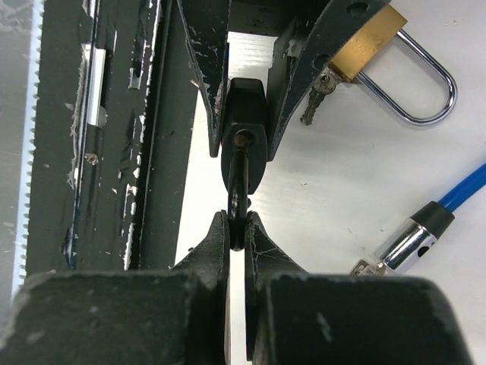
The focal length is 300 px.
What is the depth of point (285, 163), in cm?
25.0
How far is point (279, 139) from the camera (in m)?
0.18
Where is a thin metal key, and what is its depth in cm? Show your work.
Position in the image: (324, 85)
Edges: (301, 121), (333, 72)
Size in pixels = √((333 − 301)² + (121 − 72)²) = 59 px
Actual size ≈ 4.5 cm
Depth = focal length × actual size / size in pixels = 300 × 4.5 / 59 = 22.9 cm
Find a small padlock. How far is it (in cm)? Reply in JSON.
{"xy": [385, 26], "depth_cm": 21.3}
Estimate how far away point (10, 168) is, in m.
0.29
